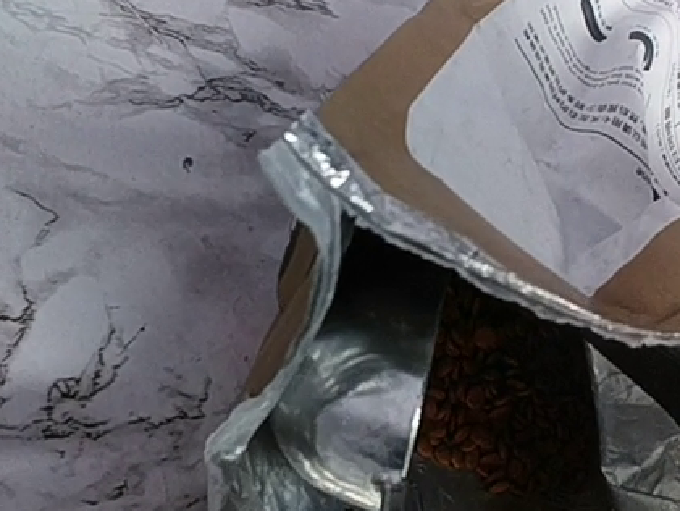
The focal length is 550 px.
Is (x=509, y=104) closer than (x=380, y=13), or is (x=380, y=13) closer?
(x=509, y=104)

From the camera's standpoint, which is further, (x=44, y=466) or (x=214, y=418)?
(x=214, y=418)

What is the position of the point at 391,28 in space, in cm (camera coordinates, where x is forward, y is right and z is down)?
(31.0, 2.9, -13.8)

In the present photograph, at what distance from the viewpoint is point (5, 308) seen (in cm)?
12.3

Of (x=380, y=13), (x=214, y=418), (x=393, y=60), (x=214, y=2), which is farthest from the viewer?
(x=380, y=13)

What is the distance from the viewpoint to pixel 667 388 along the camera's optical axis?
0.377 feet

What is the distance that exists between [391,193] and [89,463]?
0.103 metres

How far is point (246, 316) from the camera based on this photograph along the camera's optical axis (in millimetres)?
172

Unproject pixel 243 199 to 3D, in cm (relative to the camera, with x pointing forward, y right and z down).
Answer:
(18.9, -3.4, -1.9)

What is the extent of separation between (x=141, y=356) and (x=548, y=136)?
12.7 centimetres

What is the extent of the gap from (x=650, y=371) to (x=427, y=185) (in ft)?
0.259

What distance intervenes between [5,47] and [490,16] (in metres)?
0.146

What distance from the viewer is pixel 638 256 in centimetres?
10.5

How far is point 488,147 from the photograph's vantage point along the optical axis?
112 mm

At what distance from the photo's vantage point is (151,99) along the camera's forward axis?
17.6cm

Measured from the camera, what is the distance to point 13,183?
13.4 cm

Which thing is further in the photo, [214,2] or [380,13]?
[380,13]

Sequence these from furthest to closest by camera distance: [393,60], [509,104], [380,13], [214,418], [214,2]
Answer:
[380,13]
[214,2]
[214,418]
[509,104]
[393,60]

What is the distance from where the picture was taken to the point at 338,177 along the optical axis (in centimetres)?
8.1

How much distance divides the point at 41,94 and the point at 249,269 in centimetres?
8.9

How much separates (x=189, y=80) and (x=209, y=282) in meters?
0.078

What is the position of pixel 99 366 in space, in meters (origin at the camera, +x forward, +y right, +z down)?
(0.134, -0.065, 0.029)

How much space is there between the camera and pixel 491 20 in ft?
0.415
